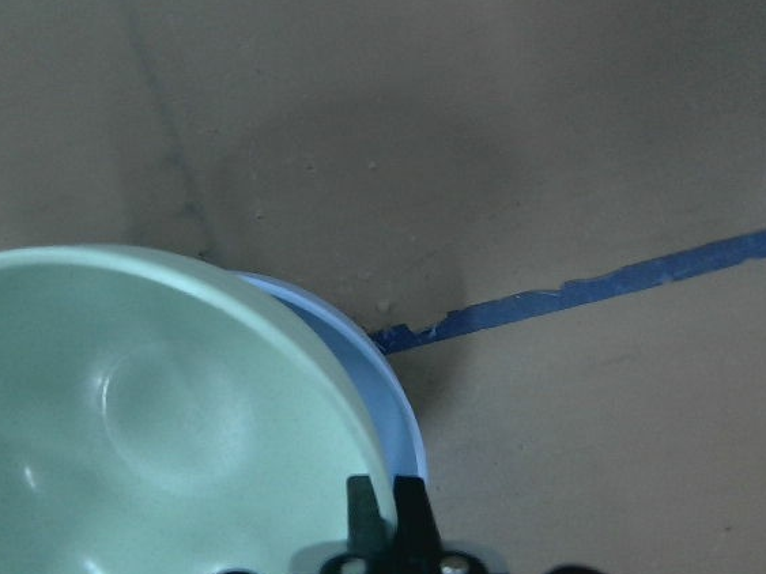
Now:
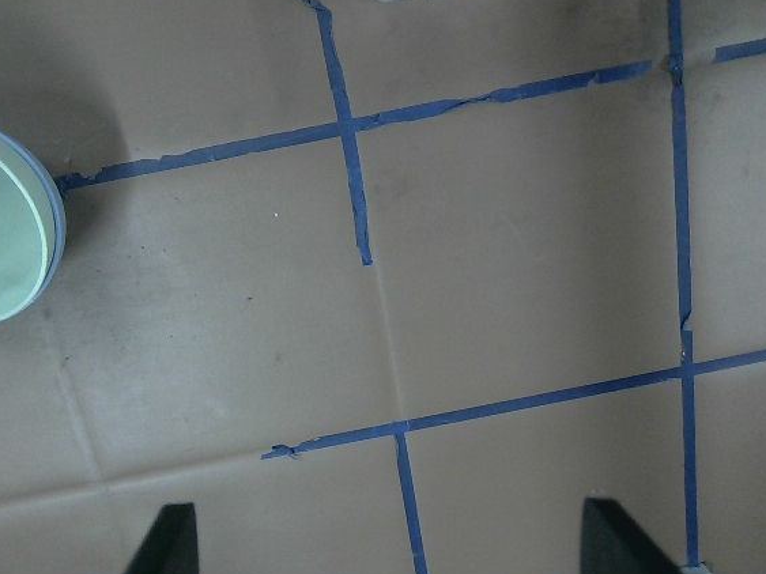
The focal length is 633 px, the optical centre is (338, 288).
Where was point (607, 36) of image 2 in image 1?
out of view
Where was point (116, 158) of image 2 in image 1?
[475, 293]
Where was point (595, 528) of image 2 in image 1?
on the gripper
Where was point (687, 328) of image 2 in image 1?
out of view
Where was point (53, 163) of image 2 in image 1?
[361, 312]
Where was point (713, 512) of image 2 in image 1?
out of view
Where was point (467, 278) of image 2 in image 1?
out of view
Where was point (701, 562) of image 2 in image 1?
out of view
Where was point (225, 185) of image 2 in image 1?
[689, 327]
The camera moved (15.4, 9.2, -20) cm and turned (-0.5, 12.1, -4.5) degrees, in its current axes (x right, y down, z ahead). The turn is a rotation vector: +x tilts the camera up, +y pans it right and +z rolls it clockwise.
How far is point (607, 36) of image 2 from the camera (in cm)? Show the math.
Match in image 1: out of view, so can't triangulate
Estimated depth ≈ 43.2 cm
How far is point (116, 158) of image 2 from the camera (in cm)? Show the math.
Match in image 1: (475, 293)
Lens distortion: small
Corrected for the turn = (475, 293) rotated by (0.5, -12.1, 4.5) degrees = (339, 293)
Parallax in x = 339 - 116 = 223 px
Pixels from centre = 339 - 338 = 1 px
Depth = (focal length * move right - pixels from centre * move ahead) / parallax = (633 * 15.4 - 1 * (-20)) / 223 = (9748.2 - (-20)) / 223 = 9768.2 / 223 = 43.8 cm
